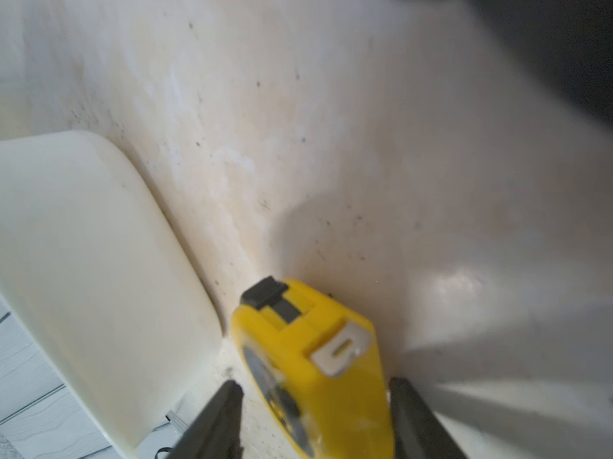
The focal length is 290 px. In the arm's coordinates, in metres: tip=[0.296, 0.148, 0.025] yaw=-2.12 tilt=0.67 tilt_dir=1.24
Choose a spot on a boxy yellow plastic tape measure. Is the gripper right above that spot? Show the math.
Boxy yellow plastic tape measure: at (312, 369)
Going straight down, the gripper lands at: (319, 385)
Gap right in the image ≈ 0.008 m, after correcting for the viewing angle (in raw pixels, the point is left of the landing spot)
Gap up in the image ≈ 0.032 m
Image right, in the arm's axes = (cos(yaw), sin(yaw)) = (cos(-2.12), sin(-2.12)) = (-0.522, -0.853)
Image up, in the arm's axes = (-sin(yaw), cos(yaw)) = (0.853, -0.522)
Move = gap right * image right + gap up * image up = 0.008 * (-0.522, -0.853) + 0.032 * (0.853, -0.522) = (0.023, -0.024) m
Goal = tip + move = (0.296, 0.148) + (0.023, -0.024) = (0.319, 0.124) m
Distance to move = sqrt(0.023^2 + (-0.024)^2) = 0.033 m
Lined up (within 0.02 m)? 0.033 >= 0.02, so no
